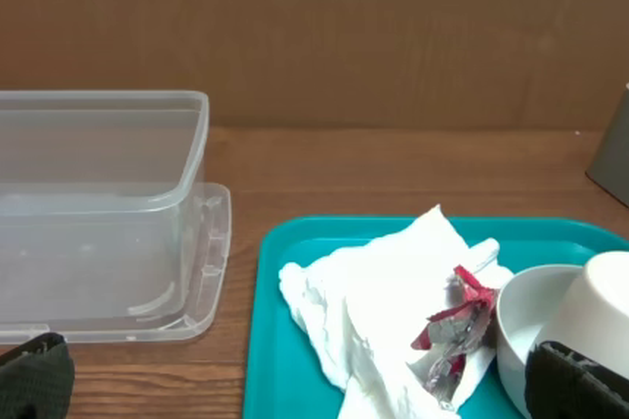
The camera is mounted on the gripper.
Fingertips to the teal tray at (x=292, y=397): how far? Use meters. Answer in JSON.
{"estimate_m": 0.193}
